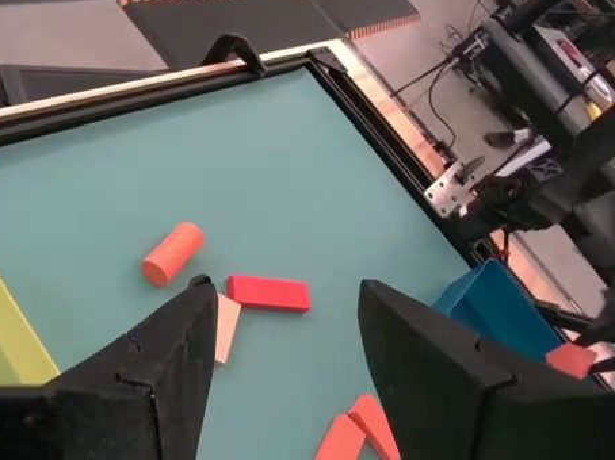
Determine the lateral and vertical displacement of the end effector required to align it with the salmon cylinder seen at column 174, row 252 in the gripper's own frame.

Move 7.9 cm to the left and 10.6 cm down.

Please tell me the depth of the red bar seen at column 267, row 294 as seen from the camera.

That's 43.5 cm.

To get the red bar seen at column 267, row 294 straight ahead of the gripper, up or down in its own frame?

In the gripper's own frame, pointing straight at the red bar seen at column 267, row 294 requires the gripper to move down.

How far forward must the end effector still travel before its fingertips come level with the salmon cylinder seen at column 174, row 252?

Around 26.3 cm to go.

